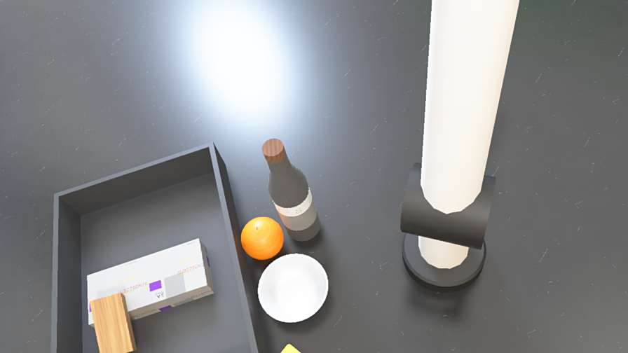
**Question:** Distance of the bottle near (x=290, y=193) from the lens in centimeters? Just the number.
**Answer:** 74.8

**Question:** Distance of the box near (x=155, y=280) from the lens in centimeters? Just the number.
**Answer:** 82.8

**Question:** Distance of the spot at (x=417, y=73) from the lens in centimeters? Just the number.
**Answer:** 103.0

**Question:** Distance of the bowl near (x=293, y=288) from the lens in centimeters? Just the number.
**Answer:** 82.1

